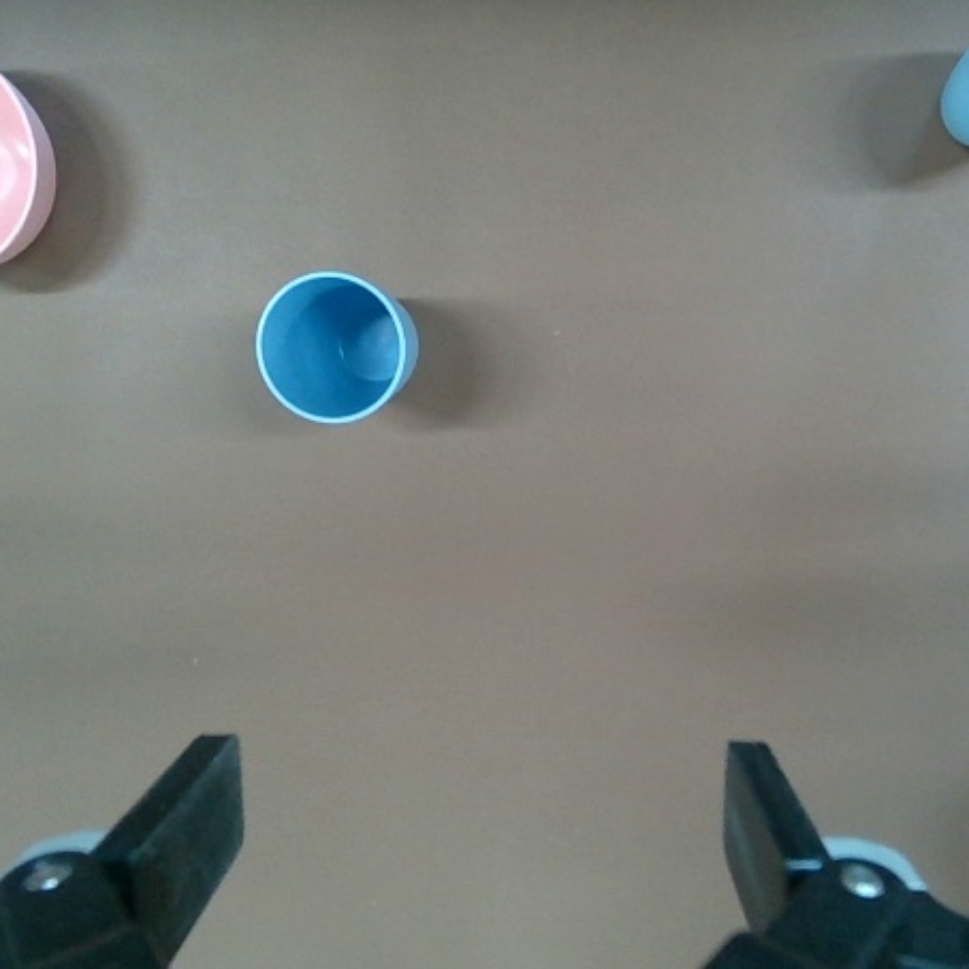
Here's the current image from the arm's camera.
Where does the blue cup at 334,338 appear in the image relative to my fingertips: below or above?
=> Above.
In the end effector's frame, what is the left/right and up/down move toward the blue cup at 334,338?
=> Left 12.0 centimeters and up 9.4 centimeters.
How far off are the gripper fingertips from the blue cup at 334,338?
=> Approx. 40.4 centimeters.
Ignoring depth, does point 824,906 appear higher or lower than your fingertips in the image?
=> Lower.
